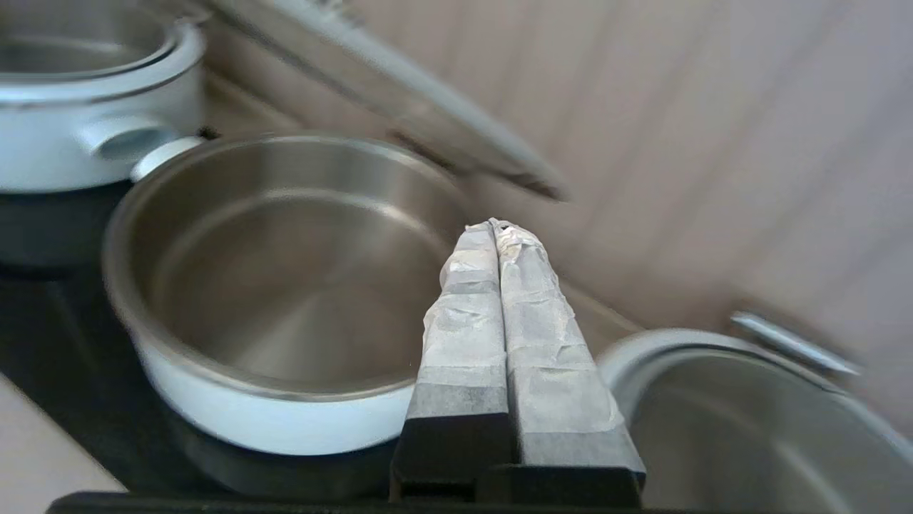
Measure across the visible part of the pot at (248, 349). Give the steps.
True size ≈ 34.3 cm
Opposite edges: (207, 475), (319, 135)
Apparent size = √((319 - 207)² + (475 - 135)²) = 358 px
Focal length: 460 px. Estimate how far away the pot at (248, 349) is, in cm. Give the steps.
Distance = focal length × true size / apparent size = 460 × 34.3 / 358 = 44.1 cm
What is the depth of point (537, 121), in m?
0.489
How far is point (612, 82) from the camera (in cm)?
42.7
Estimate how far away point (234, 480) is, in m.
0.352
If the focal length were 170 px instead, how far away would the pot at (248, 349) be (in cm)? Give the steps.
Distance = focal length × true size / apparent size = 170 × 34.3 / 358 = 16.3 cm
